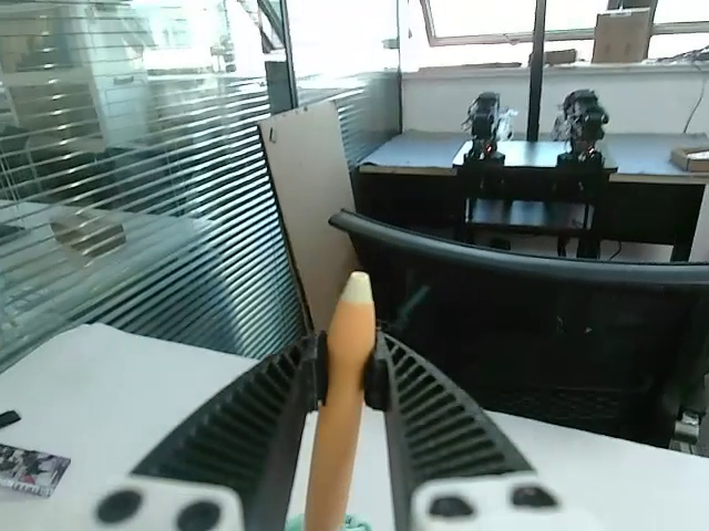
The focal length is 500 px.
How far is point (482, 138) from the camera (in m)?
1.05
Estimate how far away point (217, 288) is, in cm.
105.8
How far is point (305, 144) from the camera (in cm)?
114.4
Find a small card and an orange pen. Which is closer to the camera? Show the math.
Small card: at (28, 470), depth ≈ 49.8 cm
Orange pen: at (352, 326), depth ≈ 13.3 cm
Depths: 13.3 < 49.8
Answer: orange pen
